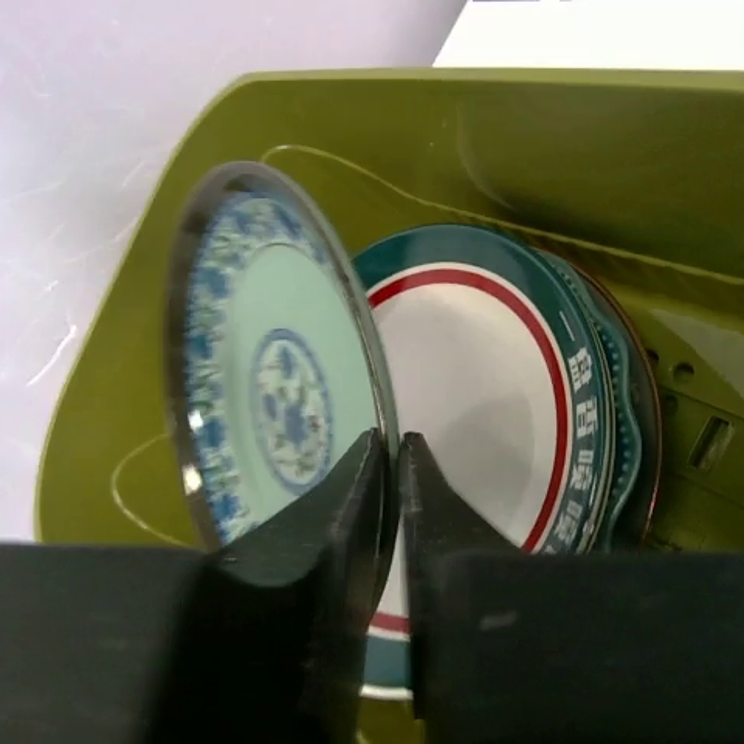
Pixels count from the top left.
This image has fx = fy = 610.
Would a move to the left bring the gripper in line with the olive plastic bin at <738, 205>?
No.
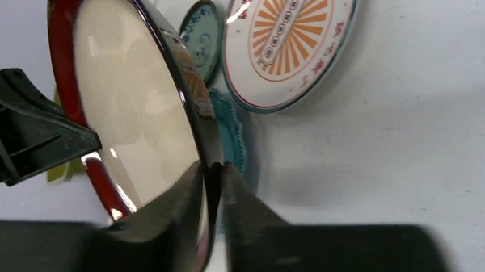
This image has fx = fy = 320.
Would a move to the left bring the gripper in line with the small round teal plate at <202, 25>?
Yes.
